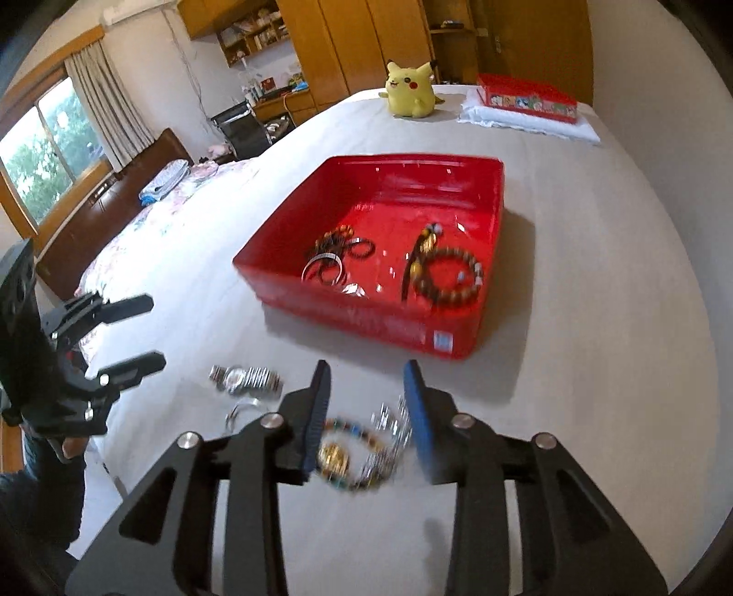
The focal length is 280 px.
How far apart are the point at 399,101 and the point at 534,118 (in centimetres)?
32.9

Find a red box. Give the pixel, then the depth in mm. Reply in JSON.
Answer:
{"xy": [527, 98], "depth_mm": 454}

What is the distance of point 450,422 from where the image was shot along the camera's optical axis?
0.263ft

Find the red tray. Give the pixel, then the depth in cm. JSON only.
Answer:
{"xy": [462, 341], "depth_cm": 20.0}

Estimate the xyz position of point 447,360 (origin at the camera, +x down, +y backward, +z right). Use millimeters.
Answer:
(50, -226, 67)

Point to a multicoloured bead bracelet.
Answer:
(357, 458)

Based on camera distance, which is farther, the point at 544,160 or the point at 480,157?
the point at 544,160

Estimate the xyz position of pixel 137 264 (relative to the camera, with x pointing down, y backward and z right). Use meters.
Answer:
(-0.222, -1.286, -1.406)

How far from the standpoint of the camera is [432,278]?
10.99 inches

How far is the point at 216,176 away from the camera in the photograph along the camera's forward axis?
1.758 meters

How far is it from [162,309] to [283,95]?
2660 mm

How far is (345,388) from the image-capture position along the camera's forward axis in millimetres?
234

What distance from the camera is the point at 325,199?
38.0cm

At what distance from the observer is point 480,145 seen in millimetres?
448

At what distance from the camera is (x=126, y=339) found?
1.196ft

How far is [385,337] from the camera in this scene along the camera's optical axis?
0.792 feet

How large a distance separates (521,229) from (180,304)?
48.9cm

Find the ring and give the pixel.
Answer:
(322, 270)

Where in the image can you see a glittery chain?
(389,422)

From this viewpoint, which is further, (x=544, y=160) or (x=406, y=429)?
(x=544, y=160)

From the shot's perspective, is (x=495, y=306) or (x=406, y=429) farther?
(x=495, y=306)

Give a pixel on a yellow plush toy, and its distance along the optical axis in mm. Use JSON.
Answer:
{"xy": [410, 89], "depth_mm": 526}

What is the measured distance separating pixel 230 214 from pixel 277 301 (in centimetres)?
32.8
